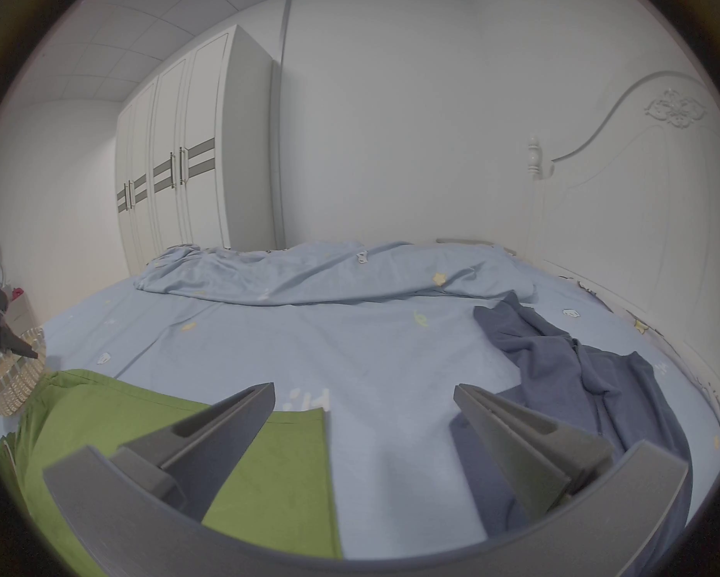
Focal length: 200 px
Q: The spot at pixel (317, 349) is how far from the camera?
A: 268 millimeters.
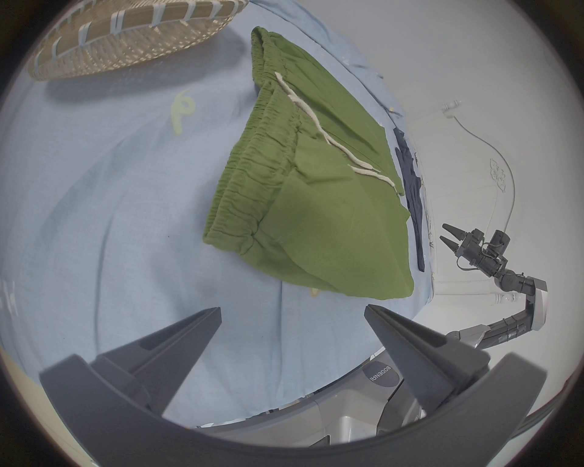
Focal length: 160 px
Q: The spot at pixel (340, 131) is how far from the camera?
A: 212 millimeters.
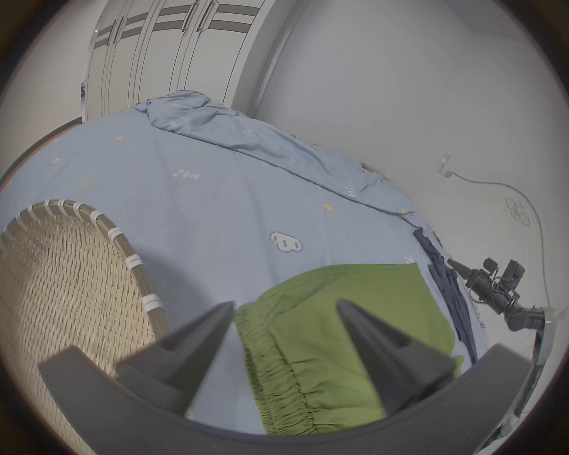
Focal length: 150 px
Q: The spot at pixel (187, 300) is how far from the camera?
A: 125 millimeters.
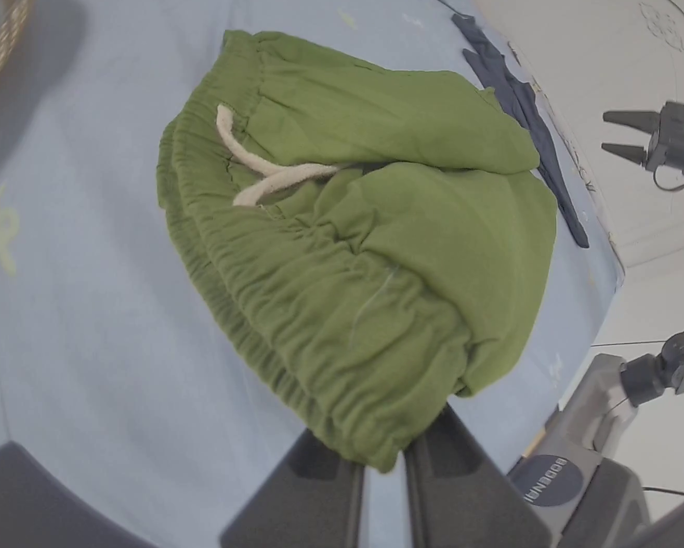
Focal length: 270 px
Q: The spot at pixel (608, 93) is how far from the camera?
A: 487 millimeters.
